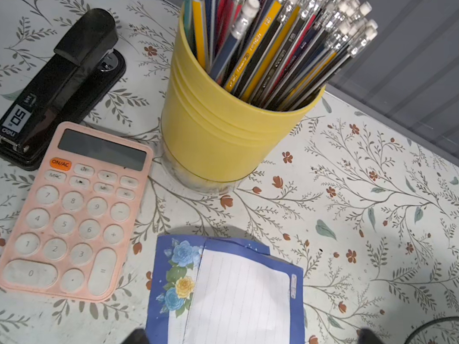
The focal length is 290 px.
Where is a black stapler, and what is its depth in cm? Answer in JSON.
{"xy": [62, 93], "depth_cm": 25.4}
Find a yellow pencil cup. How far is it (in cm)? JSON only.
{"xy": [221, 134], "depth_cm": 20.6}
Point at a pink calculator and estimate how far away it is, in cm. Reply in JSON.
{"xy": [65, 251], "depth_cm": 23.5}
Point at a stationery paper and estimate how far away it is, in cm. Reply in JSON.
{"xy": [226, 294], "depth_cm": 27.4}
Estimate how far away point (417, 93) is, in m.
0.481
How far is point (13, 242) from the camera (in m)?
0.225
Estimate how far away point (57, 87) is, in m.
0.248
